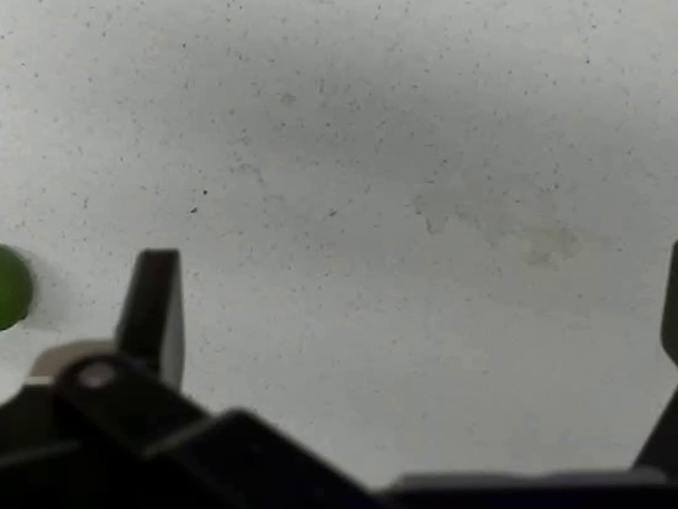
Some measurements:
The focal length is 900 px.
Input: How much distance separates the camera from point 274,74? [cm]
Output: About 61.2 centimeters.
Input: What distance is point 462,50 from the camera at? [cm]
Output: About 62.5 centimeters.
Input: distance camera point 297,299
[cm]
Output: About 70.5 centimeters.
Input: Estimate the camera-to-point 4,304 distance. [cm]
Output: About 62.1 centimeters.
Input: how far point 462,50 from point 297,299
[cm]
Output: About 22.7 centimeters.
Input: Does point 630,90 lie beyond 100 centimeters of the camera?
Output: No.
